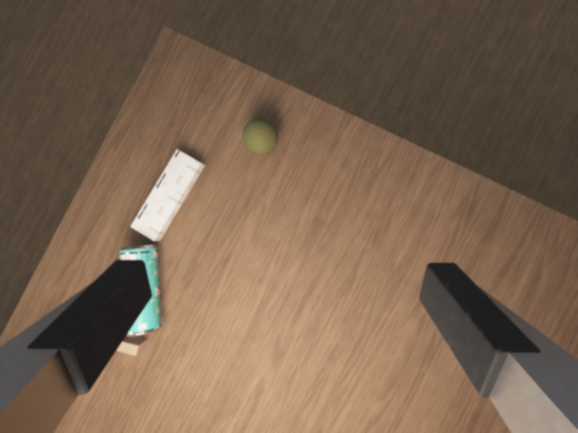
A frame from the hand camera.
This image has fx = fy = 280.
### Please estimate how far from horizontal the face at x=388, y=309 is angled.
~0 deg.

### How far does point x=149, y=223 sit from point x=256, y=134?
~22.4 centimeters.

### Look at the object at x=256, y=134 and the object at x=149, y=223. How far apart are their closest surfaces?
~7.8 centimeters.

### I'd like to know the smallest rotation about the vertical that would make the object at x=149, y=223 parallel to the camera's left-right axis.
~59 deg.

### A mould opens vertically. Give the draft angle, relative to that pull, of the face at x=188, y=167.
~90 deg.

